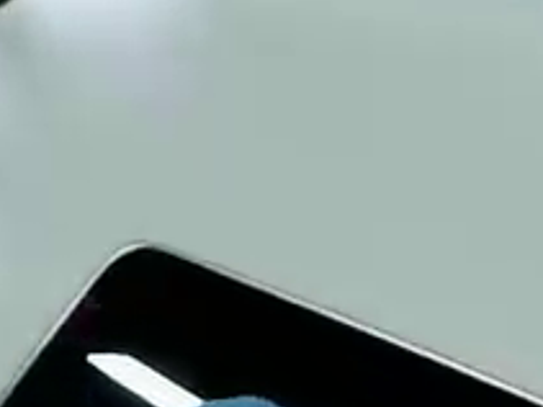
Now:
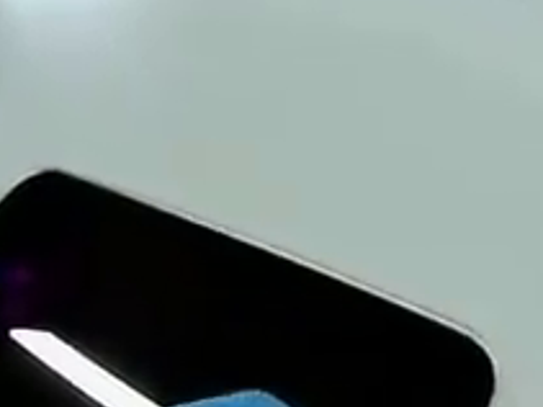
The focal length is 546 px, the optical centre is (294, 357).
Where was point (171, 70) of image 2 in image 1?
[260, 106]
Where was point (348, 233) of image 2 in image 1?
[519, 328]
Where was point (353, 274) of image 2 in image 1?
[533, 385]
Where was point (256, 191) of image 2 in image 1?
[400, 272]
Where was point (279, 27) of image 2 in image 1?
[377, 49]
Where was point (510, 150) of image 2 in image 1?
out of view
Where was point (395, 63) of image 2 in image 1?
[521, 94]
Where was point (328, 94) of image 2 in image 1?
[457, 136]
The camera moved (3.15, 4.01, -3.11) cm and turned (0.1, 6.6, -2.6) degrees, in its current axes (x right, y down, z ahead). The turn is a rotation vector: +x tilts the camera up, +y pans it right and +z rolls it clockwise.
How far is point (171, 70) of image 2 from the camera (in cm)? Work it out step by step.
In image 1: (260, 106)
Lens distortion: too large to triangulate
Depth by eye ≈ 27.8 cm
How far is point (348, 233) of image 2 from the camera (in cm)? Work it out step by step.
In image 1: (519, 328)
Lens distortion: too large to triangulate
Depth by eye ≈ 19.8 cm
